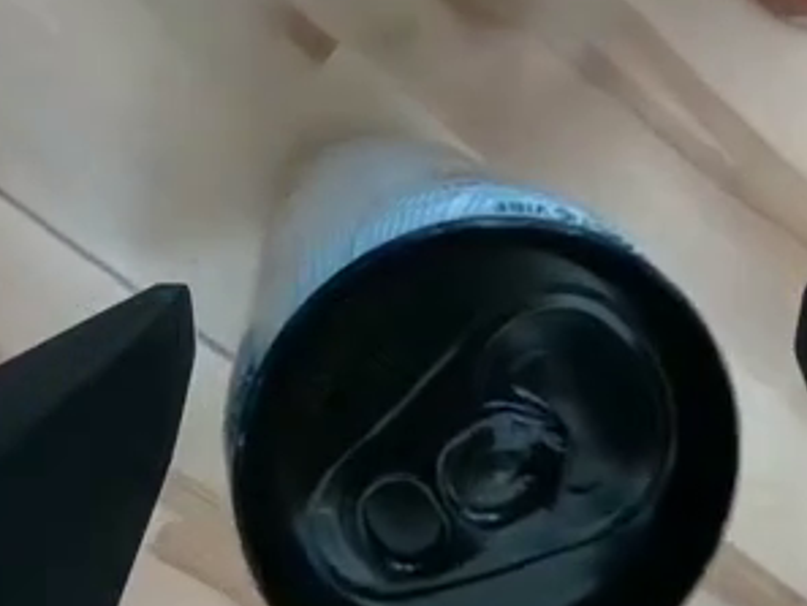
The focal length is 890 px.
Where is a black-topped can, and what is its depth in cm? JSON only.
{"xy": [482, 430], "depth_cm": 9.4}
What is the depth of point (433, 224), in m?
0.092
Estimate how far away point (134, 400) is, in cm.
8.9
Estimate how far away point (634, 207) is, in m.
0.254
